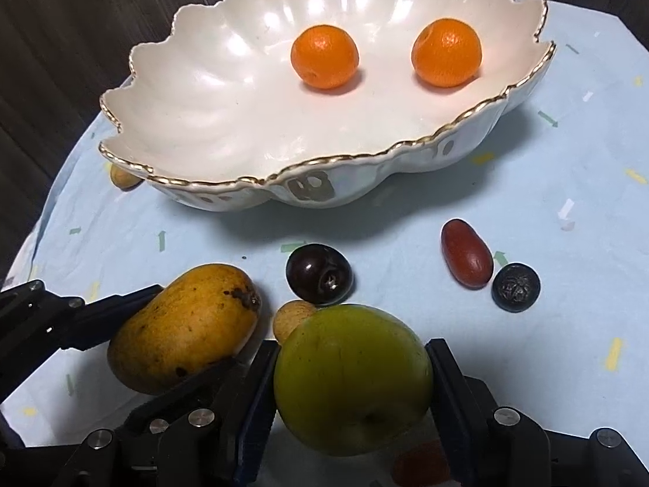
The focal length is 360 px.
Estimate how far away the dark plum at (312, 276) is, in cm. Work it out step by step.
Physical span ≈ 2.7 cm
Edges: (288, 285), (349, 264)
Span in the image = √((349 - 288)² + (285 - 264)²) = 65 px
Depth = focal length · physical span / span in the image = 360 · 2.7 / 65 = 15.0 cm
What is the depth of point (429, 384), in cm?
9.4
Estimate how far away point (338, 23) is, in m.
0.267
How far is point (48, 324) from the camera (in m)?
0.107
